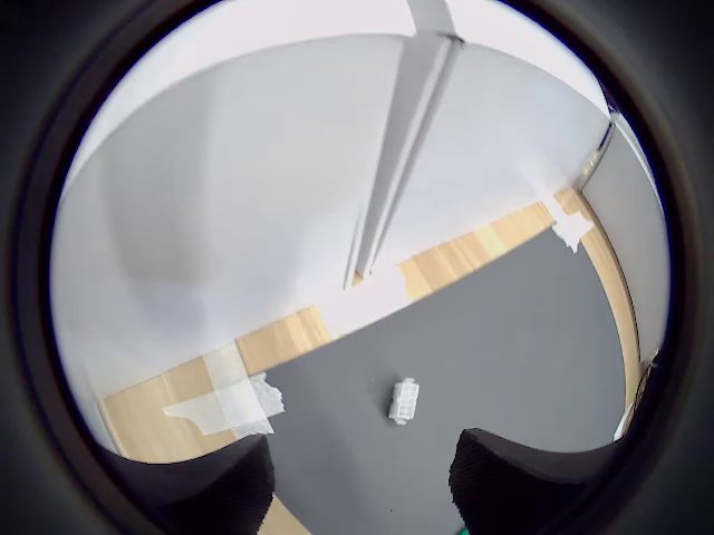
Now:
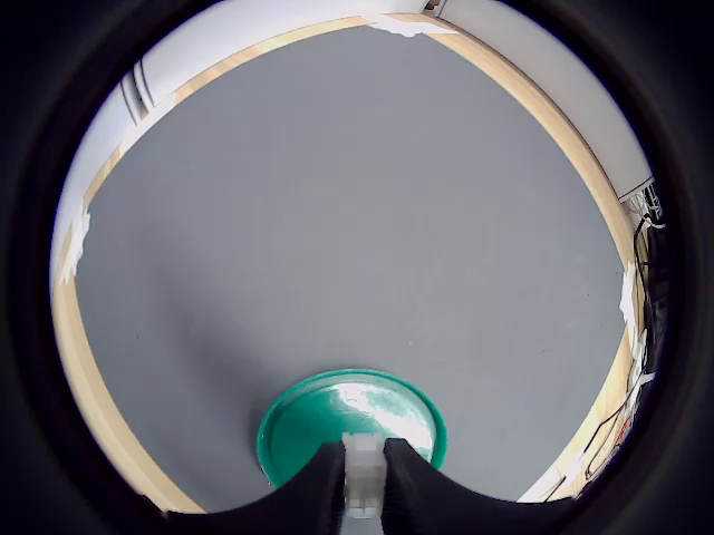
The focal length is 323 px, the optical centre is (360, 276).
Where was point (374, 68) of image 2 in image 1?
[560, 313]
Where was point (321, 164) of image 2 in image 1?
[530, 410]
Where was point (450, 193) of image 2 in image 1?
[570, 416]
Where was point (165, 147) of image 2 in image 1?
[419, 369]
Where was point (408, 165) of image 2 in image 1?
[561, 405]
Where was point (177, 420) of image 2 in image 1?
out of view
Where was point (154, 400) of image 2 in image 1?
out of view
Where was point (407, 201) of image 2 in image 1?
[555, 426]
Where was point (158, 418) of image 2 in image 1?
out of view
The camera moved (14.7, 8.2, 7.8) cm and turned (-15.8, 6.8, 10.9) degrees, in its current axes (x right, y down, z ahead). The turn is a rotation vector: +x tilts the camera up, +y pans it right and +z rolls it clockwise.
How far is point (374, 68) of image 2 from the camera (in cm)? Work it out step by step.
Match in image 1: (560, 313)
Lens distortion: too large to triangulate
Estimated depth ~ 17.1 cm
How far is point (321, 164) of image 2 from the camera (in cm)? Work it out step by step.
Match in image 1: (530, 410)
Lens distortion: too large to triangulate
Estimated depth ~ 14.8 cm
